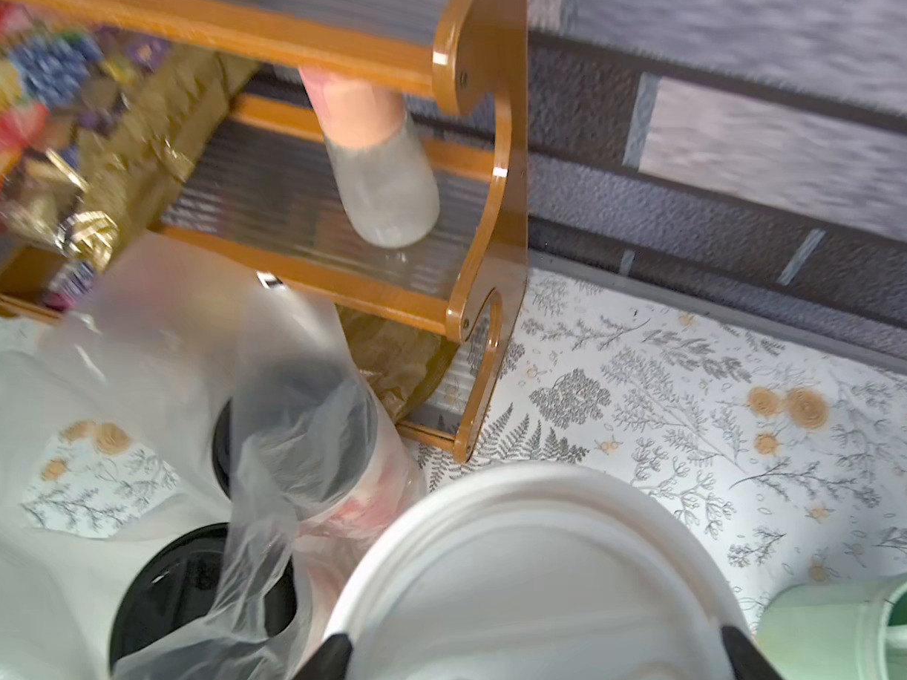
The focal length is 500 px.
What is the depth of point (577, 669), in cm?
8.1
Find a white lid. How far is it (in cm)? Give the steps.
Position in the image: (537, 604)
Opposite edges: (353, 643), (720, 637)
Apparent size = √((720 − 353)² + (643 − 637)²) = 367 px
Real size ≈ 6.2 cm
Depth = focal length × real size / apparent size = 500 × 6.2 / 367 = 8.4 cm
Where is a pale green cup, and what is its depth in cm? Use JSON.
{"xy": [824, 623], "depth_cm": 30.9}
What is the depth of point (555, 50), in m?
0.377
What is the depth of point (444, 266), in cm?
34.2
